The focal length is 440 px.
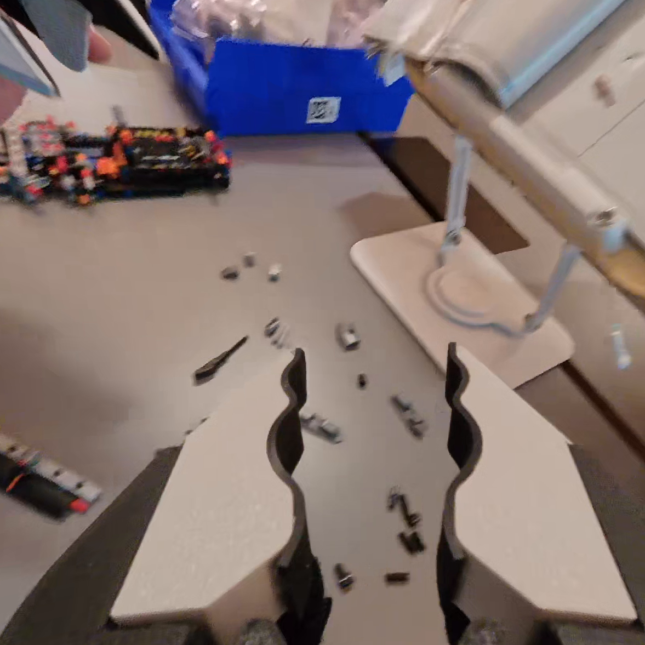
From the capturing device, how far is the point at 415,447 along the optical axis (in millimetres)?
337

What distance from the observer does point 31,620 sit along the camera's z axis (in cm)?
6.0

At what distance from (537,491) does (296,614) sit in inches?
9.16

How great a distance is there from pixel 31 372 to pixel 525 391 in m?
0.40

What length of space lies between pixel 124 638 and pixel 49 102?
64.5 centimetres

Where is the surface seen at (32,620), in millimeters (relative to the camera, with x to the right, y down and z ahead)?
(-39, 41, 60)

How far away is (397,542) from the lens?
0.928 feet

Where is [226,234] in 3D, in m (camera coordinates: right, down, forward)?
(-0.091, -0.081, 0.476)

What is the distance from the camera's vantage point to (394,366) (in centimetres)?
39.3

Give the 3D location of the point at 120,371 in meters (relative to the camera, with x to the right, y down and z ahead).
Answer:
(-0.147, 0.042, 0.350)

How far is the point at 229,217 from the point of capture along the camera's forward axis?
495 mm

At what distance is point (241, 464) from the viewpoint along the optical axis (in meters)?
0.09

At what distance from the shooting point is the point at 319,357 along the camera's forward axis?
38.7 cm

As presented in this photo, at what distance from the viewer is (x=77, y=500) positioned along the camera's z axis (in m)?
0.28

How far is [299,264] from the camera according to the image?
465 mm
